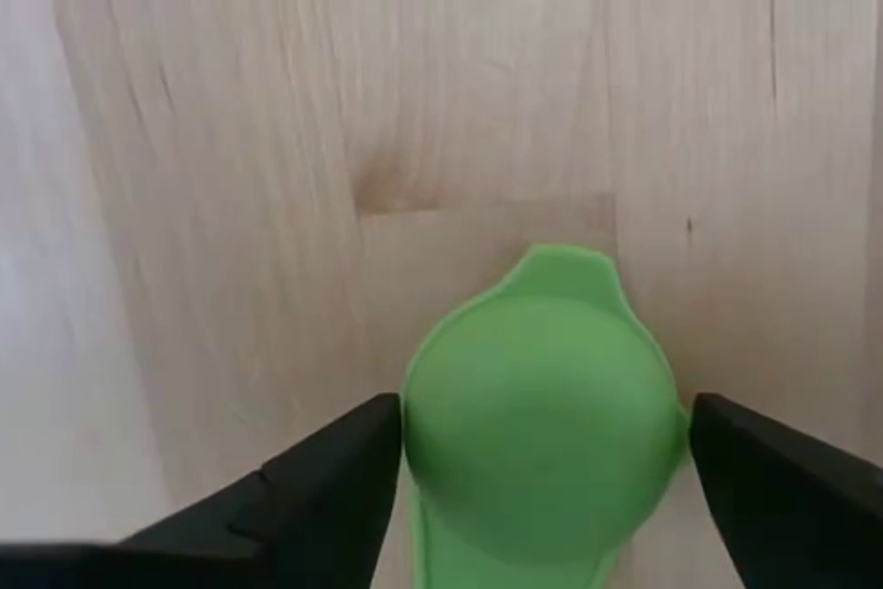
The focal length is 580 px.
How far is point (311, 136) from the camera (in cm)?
10.2
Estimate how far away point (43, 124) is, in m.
0.10
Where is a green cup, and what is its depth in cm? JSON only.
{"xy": [541, 429], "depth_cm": 9.6}
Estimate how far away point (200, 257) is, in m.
0.11
